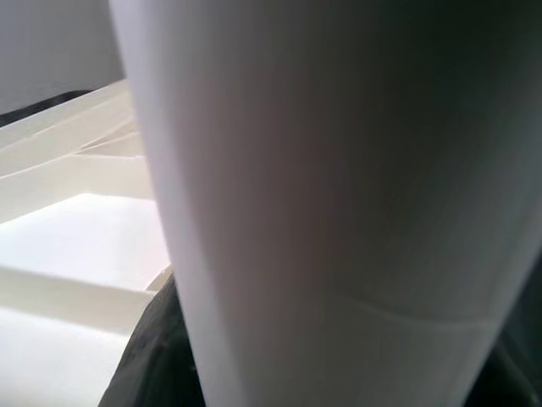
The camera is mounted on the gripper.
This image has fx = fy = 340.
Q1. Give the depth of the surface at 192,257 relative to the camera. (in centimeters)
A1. Its depth is about 7.5 cm.

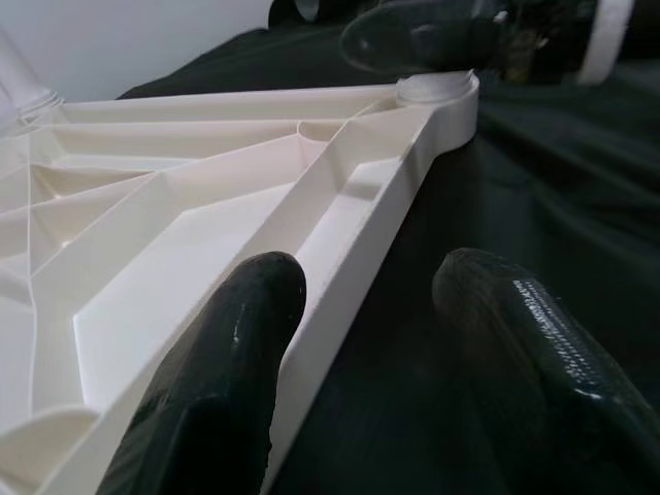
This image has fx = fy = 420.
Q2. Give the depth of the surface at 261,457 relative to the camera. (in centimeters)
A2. Its depth is about 6.6 cm.

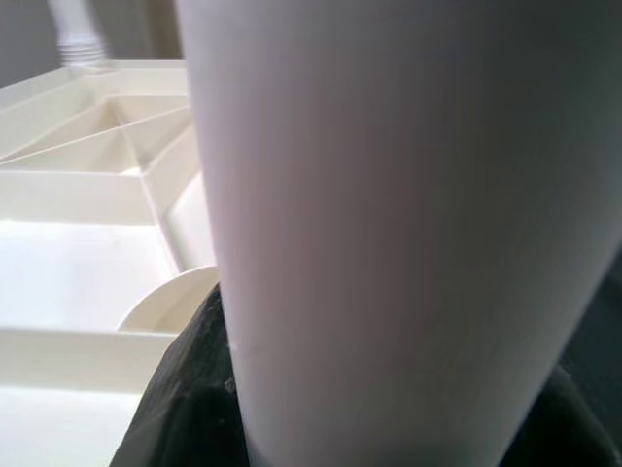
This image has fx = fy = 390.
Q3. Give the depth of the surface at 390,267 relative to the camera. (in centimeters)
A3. Its depth is about 5.1 cm.

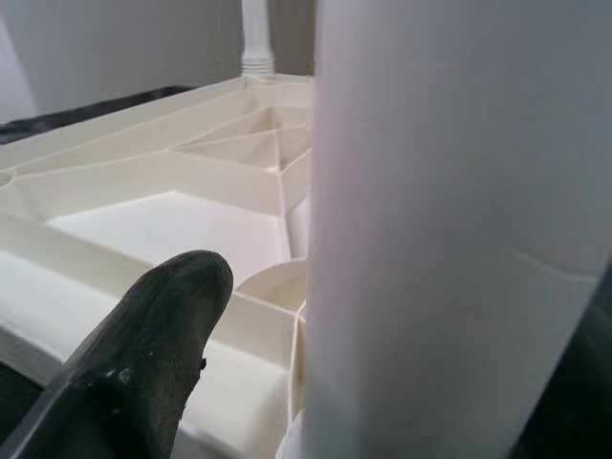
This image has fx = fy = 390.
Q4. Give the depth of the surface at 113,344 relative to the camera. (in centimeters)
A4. Its depth is about 6.0 cm.

